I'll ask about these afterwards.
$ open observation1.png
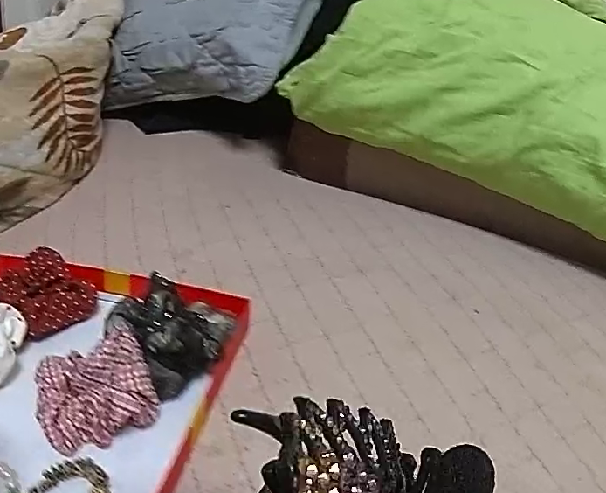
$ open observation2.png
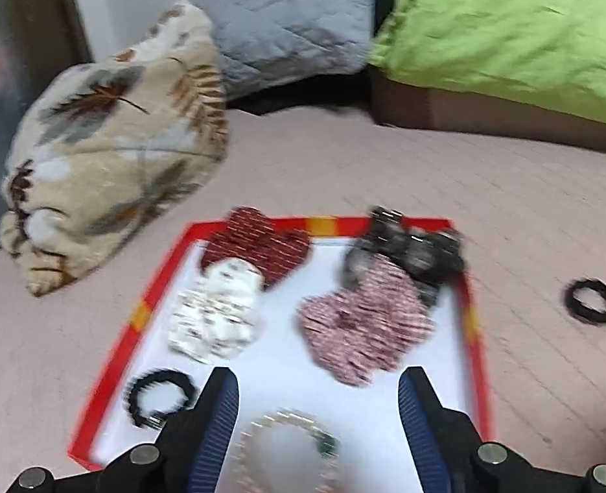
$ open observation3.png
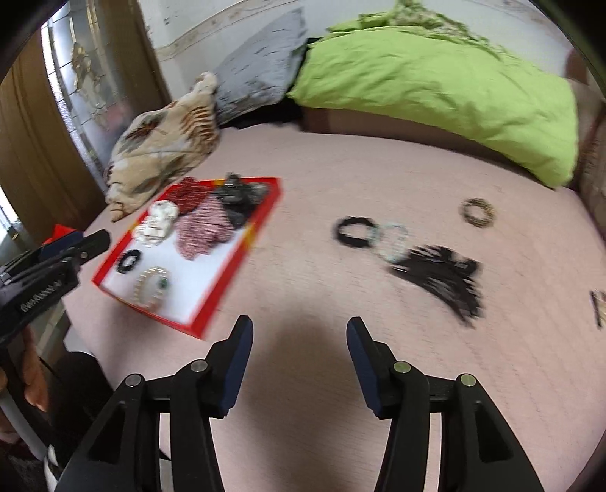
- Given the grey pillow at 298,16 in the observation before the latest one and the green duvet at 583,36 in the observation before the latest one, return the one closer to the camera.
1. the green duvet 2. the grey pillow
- 1
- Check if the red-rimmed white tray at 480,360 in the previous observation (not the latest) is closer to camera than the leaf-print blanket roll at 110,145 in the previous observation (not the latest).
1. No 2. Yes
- 2
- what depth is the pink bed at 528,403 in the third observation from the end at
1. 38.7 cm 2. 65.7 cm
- 1
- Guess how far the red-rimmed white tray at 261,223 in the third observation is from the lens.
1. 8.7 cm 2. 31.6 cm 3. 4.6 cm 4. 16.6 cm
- 2
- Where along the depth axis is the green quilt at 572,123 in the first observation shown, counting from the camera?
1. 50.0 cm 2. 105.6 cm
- 1
